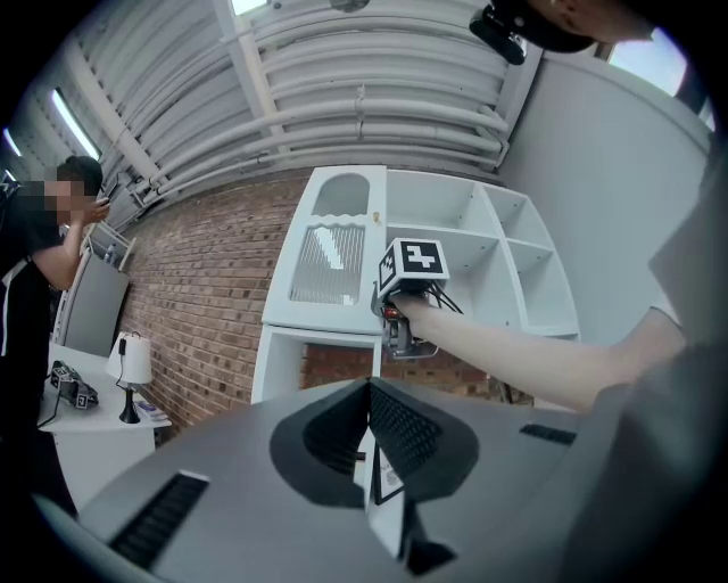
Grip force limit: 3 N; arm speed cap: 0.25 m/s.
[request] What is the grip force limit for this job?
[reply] The grip force limit is 3 N.
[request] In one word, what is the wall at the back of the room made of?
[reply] Brick
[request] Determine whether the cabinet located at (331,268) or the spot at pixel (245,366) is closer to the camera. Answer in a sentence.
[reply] The cabinet located at (331,268) is nearer the lens.
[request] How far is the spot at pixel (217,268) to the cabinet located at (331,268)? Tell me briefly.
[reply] Roughly 0.901 m in a straight line.
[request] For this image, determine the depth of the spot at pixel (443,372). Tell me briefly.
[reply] 0.609 m.
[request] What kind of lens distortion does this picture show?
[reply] Fisheye, with dark corners
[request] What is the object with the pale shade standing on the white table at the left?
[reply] It is a table lamp with a dark base.
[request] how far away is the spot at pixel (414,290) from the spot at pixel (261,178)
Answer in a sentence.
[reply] It's about 1.680 m.
